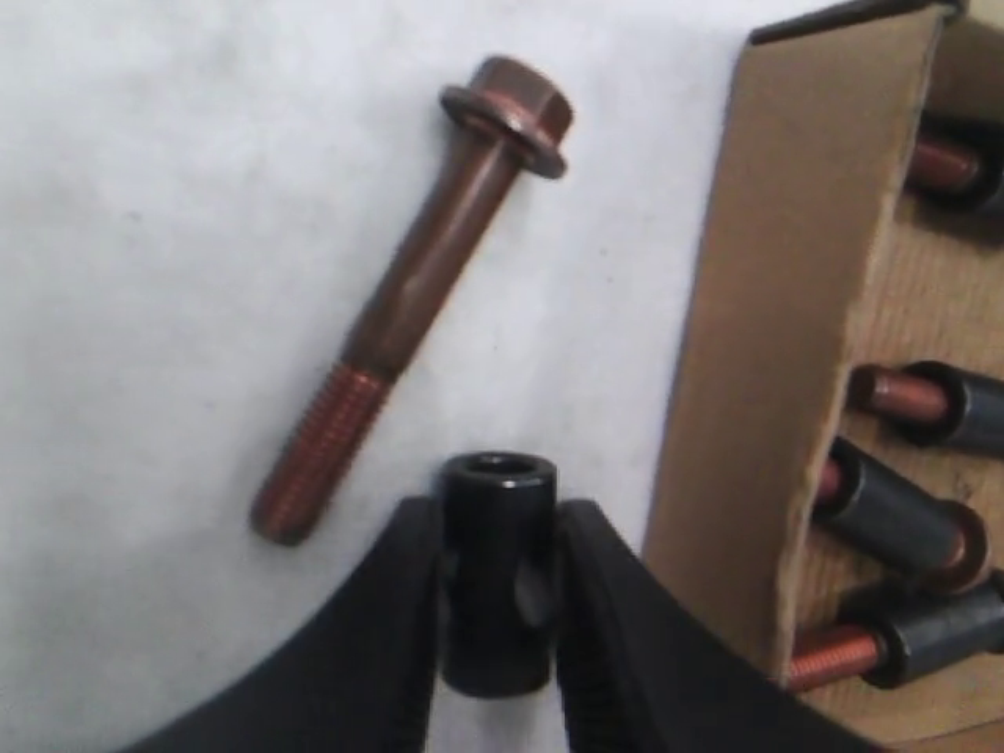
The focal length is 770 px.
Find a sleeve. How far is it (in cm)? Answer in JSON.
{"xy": [499, 606], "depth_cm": 10.7}
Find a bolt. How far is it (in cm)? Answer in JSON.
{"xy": [421, 289], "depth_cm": 10.6}
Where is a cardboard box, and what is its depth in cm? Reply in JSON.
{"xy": [753, 361], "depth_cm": 12.2}
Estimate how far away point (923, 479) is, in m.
0.176
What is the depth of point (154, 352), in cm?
10.2
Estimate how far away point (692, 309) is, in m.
0.137
